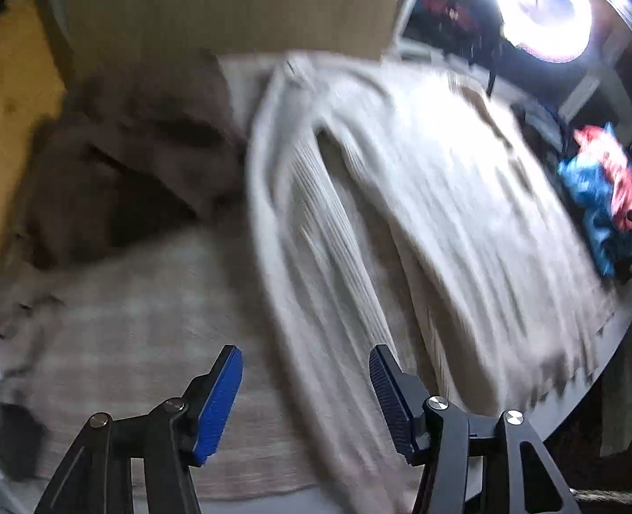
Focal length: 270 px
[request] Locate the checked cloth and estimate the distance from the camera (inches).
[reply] <141, 332>, 7.0 inches
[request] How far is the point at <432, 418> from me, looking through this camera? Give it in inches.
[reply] 2.6 inches
